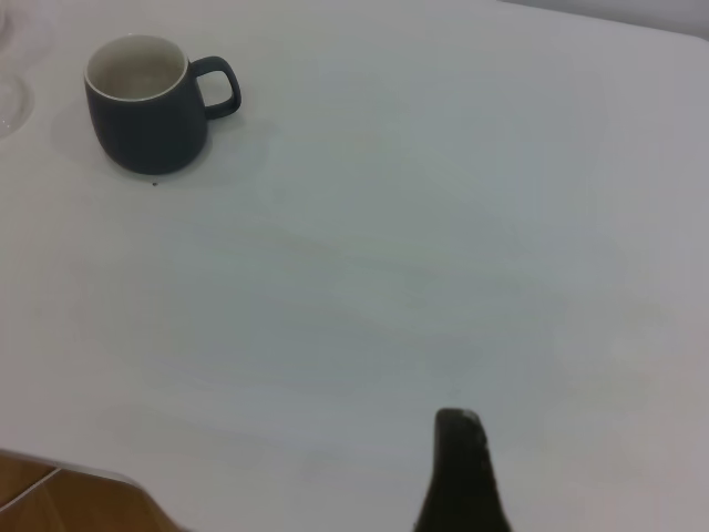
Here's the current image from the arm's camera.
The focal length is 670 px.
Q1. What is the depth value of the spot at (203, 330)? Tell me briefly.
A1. Along the camera's viewing axis, the spot at (203, 330) is 515 millimeters out.

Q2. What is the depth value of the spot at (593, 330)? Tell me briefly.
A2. Along the camera's viewing axis, the spot at (593, 330) is 528 millimeters out.

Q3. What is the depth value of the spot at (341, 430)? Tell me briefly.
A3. Along the camera's viewing axis, the spot at (341, 430) is 479 millimeters out.

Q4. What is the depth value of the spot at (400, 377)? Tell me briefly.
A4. Along the camera's viewing axis, the spot at (400, 377) is 502 millimeters out.

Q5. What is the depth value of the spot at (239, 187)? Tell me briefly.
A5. Along the camera's viewing axis, the spot at (239, 187) is 588 millimeters out.

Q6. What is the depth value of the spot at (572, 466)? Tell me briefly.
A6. Along the camera's viewing axis, the spot at (572, 466) is 472 millimeters out.

